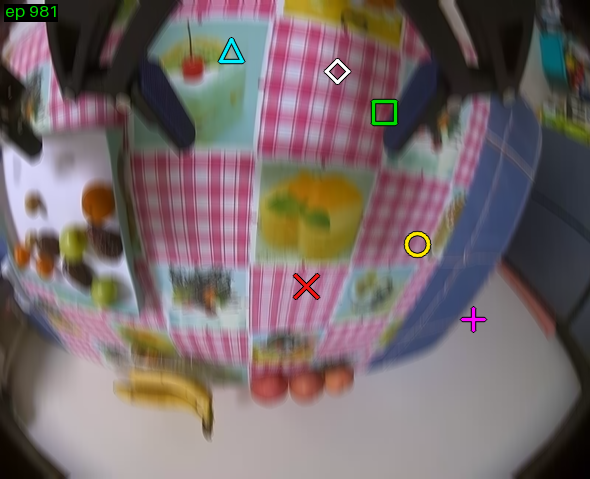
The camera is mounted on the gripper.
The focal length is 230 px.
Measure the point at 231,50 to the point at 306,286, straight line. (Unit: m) They're about 0.269m apart.
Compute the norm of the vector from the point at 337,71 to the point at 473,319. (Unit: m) Just about 1.015m.
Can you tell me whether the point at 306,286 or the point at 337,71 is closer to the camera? The point at 337,71 is nearer.
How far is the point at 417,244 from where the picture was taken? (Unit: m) It's roughly 0.278m from the lens.
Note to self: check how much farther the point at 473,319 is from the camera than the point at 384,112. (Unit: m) 0.454m farther.
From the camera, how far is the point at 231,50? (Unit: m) Somewhere near 0.140m.
